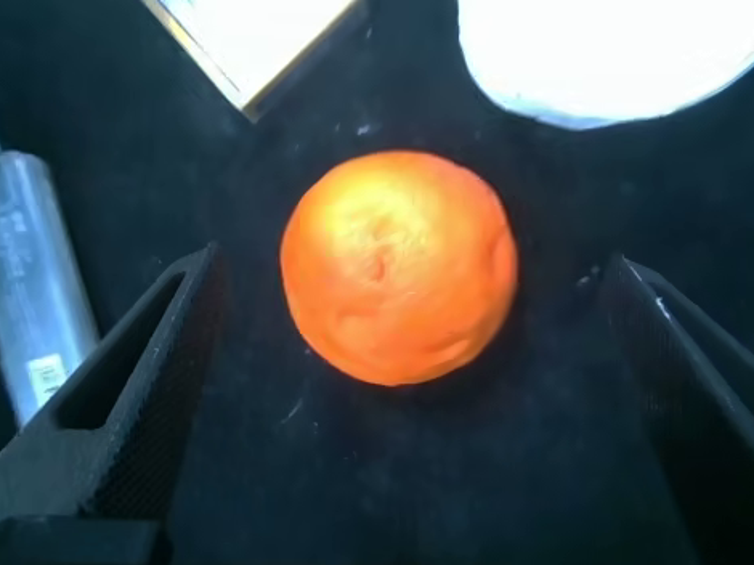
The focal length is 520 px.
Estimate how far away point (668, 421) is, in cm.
9.6
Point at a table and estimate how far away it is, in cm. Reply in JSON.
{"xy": [538, 480], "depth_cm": 19.7}
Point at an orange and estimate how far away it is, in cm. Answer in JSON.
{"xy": [401, 267], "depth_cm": 13.3}
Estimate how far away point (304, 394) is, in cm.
20.7
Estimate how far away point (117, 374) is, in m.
0.090
